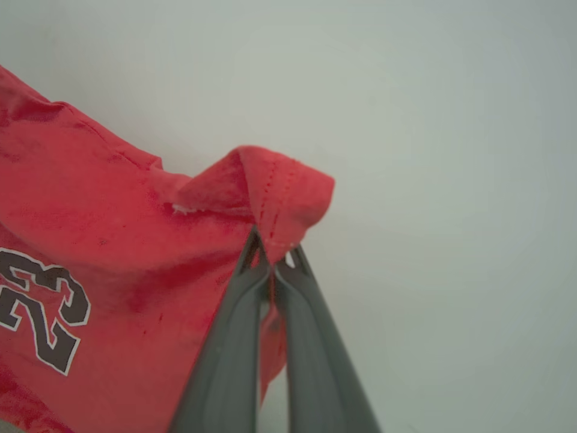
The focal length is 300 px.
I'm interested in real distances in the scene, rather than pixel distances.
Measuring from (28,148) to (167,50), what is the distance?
0.129m

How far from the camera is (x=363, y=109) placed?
0.252 metres

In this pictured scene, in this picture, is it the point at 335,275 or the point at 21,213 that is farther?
the point at 335,275

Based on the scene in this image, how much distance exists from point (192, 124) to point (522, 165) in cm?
28.3

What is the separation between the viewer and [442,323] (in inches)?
10.21

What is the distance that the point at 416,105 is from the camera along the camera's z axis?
252 millimetres

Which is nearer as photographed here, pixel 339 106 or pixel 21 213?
pixel 21 213

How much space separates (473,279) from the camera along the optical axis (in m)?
0.238

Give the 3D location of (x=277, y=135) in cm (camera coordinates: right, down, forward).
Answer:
(-0.9, -6.6, 23.5)

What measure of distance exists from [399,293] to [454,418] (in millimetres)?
157

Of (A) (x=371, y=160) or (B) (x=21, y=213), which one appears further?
(A) (x=371, y=160)

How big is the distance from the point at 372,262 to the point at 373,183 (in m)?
0.069

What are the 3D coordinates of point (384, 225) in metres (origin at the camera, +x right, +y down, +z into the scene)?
(0.076, 0.007, 0.240)

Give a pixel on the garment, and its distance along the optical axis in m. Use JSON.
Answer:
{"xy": [67, 240], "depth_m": 0.171}

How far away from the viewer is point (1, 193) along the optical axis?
17.8 cm

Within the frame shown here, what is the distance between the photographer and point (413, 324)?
267mm

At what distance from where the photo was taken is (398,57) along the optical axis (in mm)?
250

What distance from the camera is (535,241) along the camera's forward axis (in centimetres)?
25.1
